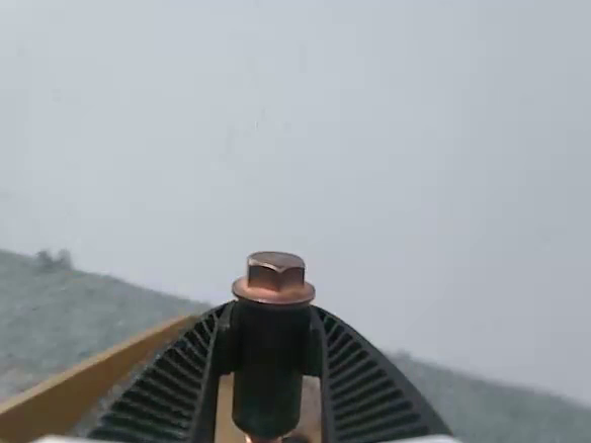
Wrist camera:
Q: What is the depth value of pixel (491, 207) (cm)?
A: 36.7 cm
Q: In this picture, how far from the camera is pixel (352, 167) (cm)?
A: 39.3 cm
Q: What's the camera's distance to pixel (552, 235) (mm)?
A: 357 mm
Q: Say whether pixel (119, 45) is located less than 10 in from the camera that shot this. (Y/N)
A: N
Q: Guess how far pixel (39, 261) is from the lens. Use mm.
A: 493 mm
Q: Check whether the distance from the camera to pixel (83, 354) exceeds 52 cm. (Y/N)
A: N
